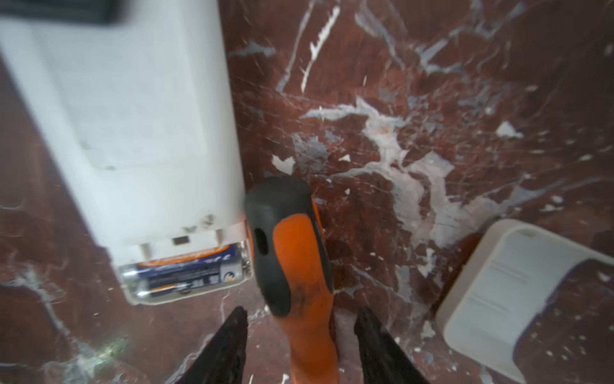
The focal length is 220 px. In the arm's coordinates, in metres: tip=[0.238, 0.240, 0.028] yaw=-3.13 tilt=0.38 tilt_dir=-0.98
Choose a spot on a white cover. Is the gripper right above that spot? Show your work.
White cover: pixel (512, 292)
Where the gripper would land: (296, 317)
Error right in the image ≈ 0.087 m
Error up in the image ≈ 0.014 m
Image right, in the arm's axes = (cos(yaw), sin(yaw)) = (cos(-3.13), sin(-3.13)) = (-1.000, -0.012)
Image up, in the arm's axes = (-sin(yaw), cos(yaw)) = (0.012, -1.000)
Move = error right × image right + error up × image up = 0.087 × (-1.000, -0.012) + 0.014 × (0.012, -1.000) = (-0.087, -0.015) m
Target = tip + move = (0.238, 0.240) + (-0.087, -0.015) = (0.151, 0.225) m
Length of the move = √((-0.087)² + (-0.015)²) = 0.088 m
Lined up (within 0.02 m)? 0.088 ≥ 0.02, so no
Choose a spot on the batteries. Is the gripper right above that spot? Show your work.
Batteries: pixel (185, 272)
Where the gripper would land: (296, 317)
Error right in the image ≈ -0.040 m
Error up in the image ≈ 0.023 m
Image right, in the arm's axes = (cos(yaw), sin(yaw)) = (cos(-3.13), sin(-3.13)) = (-1.000, -0.012)
Image up, in the arm's axes = (-sin(yaw), cos(yaw)) = (0.012, -1.000)
Move = error right × image right + error up × image up = -0.040 × (-1.000, -0.012) + 0.023 × (0.012, -1.000) = (0.040, -0.023) m
Target = tip + move = (0.238, 0.240) + (0.040, -0.023) = (0.278, 0.217) m
Length of the move = √(0.040² + (-0.023)²) = 0.046 m
Lined up (within 0.02 m)? 0.046 ≥ 0.02, so no
